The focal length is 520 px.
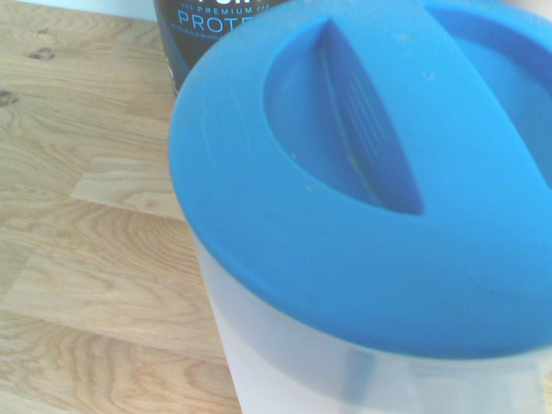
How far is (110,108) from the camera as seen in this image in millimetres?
464

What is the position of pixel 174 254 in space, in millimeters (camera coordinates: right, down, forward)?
(-73, 37, 374)

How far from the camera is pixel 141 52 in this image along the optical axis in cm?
51.0

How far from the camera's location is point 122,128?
450 millimetres

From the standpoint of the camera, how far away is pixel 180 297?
1.160ft

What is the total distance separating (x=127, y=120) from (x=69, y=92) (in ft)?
0.223

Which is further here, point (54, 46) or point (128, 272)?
point (54, 46)

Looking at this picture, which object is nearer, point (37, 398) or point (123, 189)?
point (37, 398)

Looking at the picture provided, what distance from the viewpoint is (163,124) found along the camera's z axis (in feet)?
1.484

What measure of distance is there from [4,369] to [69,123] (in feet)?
0.700

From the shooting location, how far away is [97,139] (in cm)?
44.2

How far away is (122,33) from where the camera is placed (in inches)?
20.76

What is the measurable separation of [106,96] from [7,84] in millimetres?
95

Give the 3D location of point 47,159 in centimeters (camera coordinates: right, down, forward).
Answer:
(-18.7, -3.4, 42.8)

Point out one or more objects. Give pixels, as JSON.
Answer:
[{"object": "blue lid", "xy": [372, 191]}]

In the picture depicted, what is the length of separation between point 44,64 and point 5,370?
297 mm

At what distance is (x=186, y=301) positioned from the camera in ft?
1.153
